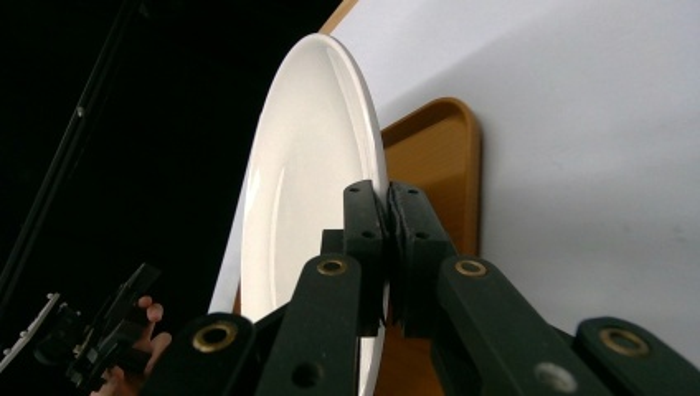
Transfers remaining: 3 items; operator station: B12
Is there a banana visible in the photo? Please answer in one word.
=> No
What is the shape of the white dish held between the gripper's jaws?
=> Round and shallow
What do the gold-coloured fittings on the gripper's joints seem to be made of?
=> They seem to be made of metal, possibly brass.
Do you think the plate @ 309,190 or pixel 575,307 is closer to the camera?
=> Pixel 575,307.
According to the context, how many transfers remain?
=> 3 items
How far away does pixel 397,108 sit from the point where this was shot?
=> The camera is 0.284 m from pixel 397,108.
